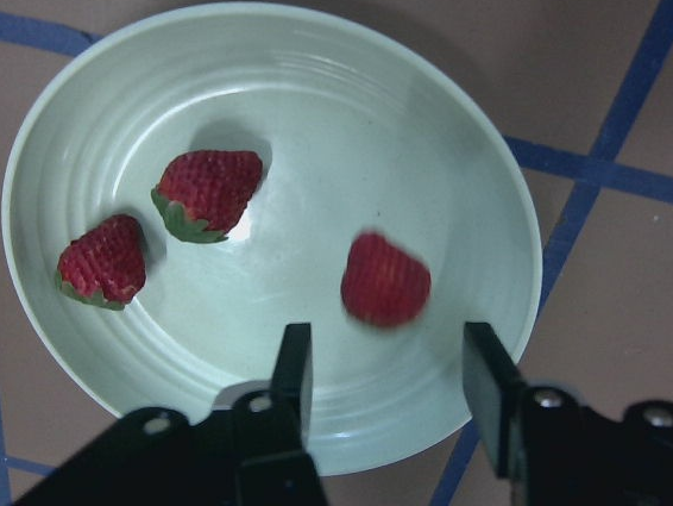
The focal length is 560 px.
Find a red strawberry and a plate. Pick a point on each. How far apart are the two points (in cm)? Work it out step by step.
Red strawberry: pixel (385, 282), depth ≈ 21.2 cm
Plate: pixel (368, 139), depth ≈ 19.8 cm
Gap across the image ≈ 5.3 cm
Depth gap = 21.2 - 19.8 = 1.4 cm
Distance = sqrt(gap across the image^2 + depth gap^2) = sqrt(5.3^2 + 1.4^2) = 5.5 cm
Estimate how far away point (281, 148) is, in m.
0.202
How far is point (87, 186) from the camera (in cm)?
20.9
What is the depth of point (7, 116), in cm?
21.3
